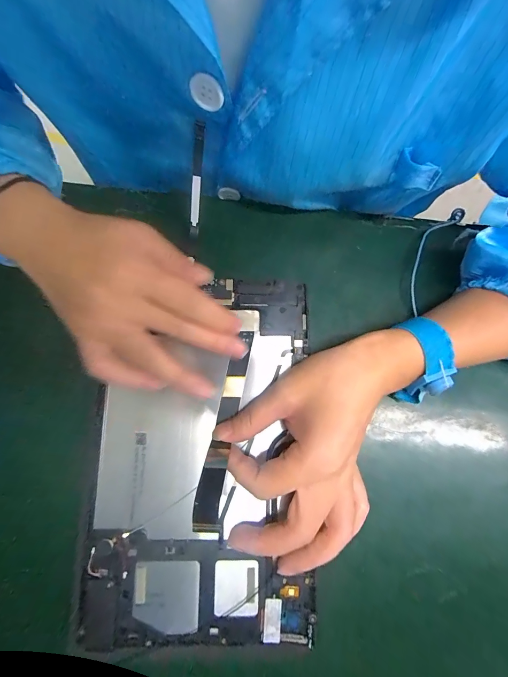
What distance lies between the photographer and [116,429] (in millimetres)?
225

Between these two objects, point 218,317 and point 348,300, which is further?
point 348,300

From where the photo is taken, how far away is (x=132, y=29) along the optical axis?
0.569 feet

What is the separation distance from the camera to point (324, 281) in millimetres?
282

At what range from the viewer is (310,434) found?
7.32 inches

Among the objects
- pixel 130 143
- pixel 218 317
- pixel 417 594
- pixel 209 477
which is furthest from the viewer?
pixel 417 594

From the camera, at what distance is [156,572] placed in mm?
209

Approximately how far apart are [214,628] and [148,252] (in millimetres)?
240

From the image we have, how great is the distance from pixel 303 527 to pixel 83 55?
310mm

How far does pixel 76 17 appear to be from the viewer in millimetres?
174

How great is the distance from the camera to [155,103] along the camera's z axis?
21.3 centimetres

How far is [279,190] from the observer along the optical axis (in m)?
0.251

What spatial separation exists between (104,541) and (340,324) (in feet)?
0.766

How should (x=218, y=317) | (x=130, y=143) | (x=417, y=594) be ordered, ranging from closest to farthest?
(x=218, y=317) → (x=130, y=143) → (x=417, y=594)

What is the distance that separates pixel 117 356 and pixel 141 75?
0.173 meters

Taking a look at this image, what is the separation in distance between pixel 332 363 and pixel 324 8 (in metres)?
0.174

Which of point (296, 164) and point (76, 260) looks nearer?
point (76, 260)

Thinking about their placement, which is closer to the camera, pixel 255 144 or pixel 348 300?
pixel 255 144

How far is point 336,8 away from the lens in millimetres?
138

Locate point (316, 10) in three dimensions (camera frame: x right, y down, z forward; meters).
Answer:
(0.027, -0.142, 0.139)

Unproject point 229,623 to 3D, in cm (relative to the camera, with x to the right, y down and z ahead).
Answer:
(-1.5, 18.1, 20.4)

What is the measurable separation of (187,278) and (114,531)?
6.74 inches

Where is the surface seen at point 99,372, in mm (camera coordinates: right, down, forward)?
(-92, 20, 191)
